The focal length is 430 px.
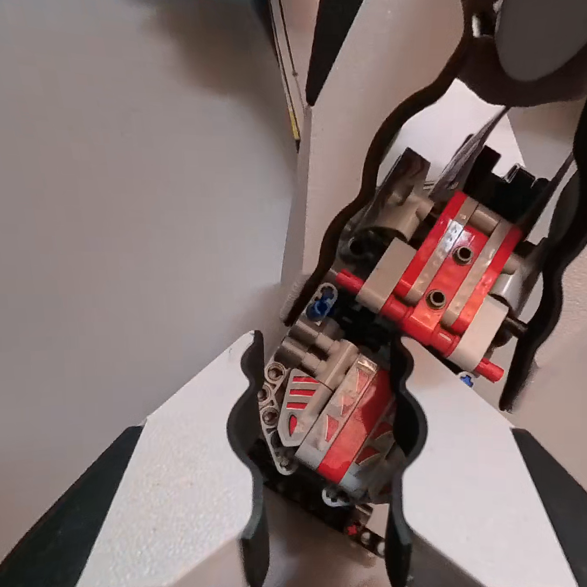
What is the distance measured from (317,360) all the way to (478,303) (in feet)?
0.17

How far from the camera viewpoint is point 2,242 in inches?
8.66

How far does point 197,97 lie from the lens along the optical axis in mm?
261

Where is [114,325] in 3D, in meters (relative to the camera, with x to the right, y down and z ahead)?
(-0.081, 0.018, 0.207)

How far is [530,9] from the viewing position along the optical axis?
123 mm

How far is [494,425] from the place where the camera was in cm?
8.6

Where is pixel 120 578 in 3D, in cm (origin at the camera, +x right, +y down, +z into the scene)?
(-2.5, 4.2, 5.9)

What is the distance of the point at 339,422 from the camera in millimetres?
125

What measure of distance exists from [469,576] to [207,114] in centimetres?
25.1

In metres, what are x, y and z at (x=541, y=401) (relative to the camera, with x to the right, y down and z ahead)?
(0.127, 0.057, 0.204)

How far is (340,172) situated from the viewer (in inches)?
4.96

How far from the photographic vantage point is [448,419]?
0.289 feet

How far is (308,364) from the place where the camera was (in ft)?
0.44

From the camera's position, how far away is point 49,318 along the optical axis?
206 millimetres
